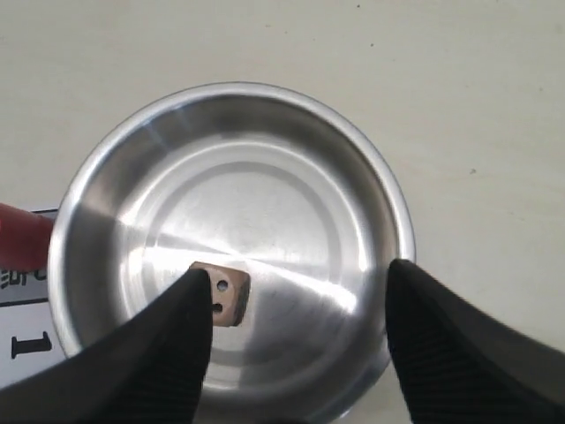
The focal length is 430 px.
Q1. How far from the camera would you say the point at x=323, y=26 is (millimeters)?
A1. 297 millimeters

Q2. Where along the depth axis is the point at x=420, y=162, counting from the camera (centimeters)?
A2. 27.2 centimeters

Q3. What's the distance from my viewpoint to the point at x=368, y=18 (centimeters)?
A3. 29.7 centimeters

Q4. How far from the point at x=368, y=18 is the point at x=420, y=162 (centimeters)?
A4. 10.6 centimeters

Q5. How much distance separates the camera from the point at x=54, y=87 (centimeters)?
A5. 28.8 centimeters

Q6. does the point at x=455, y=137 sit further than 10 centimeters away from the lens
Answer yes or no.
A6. yes

